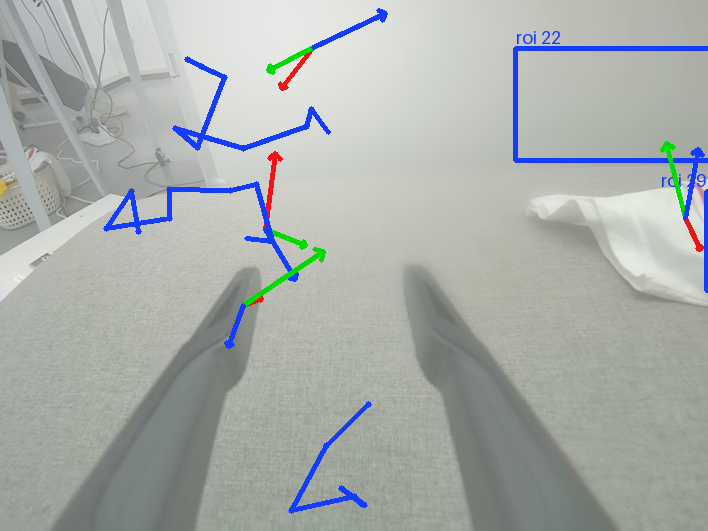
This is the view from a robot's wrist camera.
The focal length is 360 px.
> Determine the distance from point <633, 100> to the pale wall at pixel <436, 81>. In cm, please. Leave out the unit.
25.3
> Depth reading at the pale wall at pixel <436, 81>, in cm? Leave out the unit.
46.1
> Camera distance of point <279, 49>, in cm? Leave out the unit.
45.3
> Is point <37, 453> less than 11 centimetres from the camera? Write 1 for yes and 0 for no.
0
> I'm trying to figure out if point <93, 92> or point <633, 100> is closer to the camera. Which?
point <633, 100>
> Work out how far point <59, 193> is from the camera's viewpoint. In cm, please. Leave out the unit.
106.9
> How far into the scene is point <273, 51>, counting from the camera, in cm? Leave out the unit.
45.5
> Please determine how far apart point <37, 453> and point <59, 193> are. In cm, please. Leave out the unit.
127.4
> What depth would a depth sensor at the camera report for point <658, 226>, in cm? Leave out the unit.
21.1
